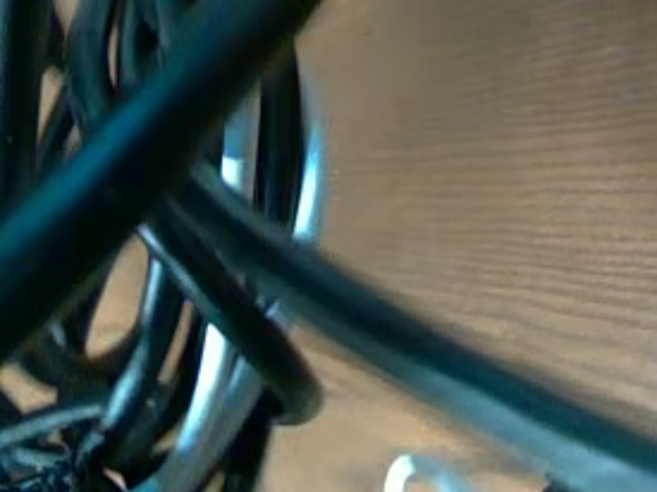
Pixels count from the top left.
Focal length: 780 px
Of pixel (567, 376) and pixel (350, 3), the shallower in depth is pixel (567, 376).
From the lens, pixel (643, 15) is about 22.8cm away.
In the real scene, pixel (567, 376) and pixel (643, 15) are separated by 10.9cm, point to point.
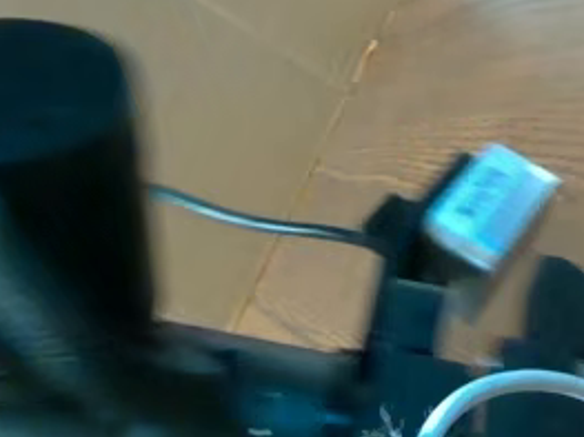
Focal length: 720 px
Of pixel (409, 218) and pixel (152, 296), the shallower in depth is pixel (152, 296).
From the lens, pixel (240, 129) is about 95.8cm away.
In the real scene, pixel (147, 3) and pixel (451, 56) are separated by 37.6cm, point to point.
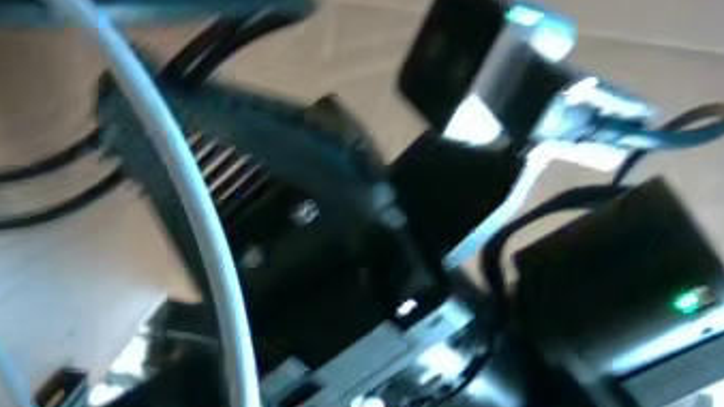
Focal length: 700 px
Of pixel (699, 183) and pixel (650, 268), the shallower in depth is pixel (650, 268).
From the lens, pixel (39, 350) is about 49.4cm away.
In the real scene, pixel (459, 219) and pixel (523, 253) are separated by 6.9cm, point to point.
